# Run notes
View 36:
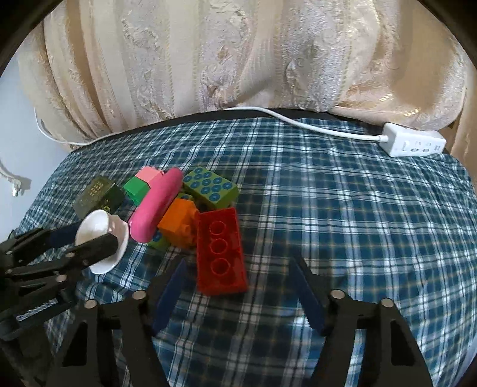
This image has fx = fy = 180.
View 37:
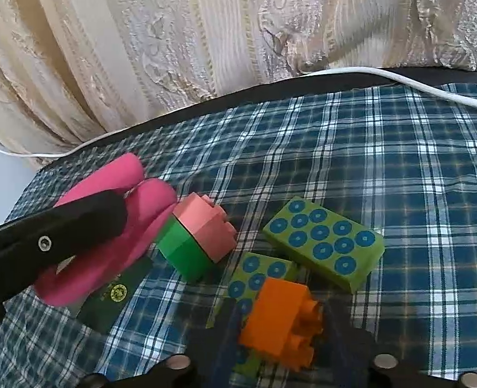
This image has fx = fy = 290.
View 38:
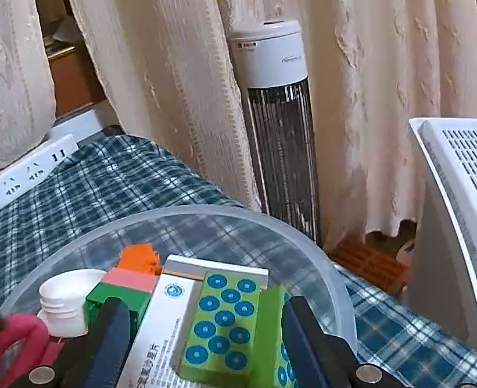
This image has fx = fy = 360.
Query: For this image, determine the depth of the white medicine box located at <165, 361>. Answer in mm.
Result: roughly 155 mm
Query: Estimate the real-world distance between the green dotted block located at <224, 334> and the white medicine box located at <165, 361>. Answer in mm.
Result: roughly 31 mm
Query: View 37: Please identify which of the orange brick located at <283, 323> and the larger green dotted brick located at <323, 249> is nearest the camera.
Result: the orange brick
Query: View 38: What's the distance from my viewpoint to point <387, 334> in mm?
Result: roughly 174 mm
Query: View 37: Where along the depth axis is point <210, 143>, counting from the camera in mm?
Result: roughly 294 mm
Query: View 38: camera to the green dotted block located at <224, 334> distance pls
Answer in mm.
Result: roughly 156 mm
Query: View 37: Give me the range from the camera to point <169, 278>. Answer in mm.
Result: roughly 186 mm
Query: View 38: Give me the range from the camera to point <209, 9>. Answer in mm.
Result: roughly 448 mm
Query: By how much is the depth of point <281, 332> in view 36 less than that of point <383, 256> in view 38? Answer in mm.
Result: 937 mm
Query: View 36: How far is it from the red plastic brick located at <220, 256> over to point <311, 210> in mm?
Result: roughly 93 mm
